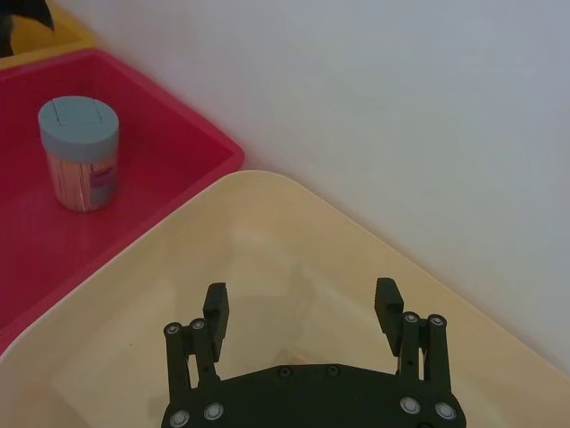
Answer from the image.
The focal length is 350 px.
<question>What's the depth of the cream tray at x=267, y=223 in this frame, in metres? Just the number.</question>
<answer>0.309</answer>
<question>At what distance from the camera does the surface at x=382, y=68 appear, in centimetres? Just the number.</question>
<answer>24.0</answer>
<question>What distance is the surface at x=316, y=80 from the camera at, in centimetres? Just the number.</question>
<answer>27.4</answer>
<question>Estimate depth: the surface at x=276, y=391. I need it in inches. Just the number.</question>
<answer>4.1</answer>
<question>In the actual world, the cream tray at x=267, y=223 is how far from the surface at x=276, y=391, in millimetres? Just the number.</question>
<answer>211</answer>
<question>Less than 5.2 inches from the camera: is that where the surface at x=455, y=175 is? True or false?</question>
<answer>False.</answer>
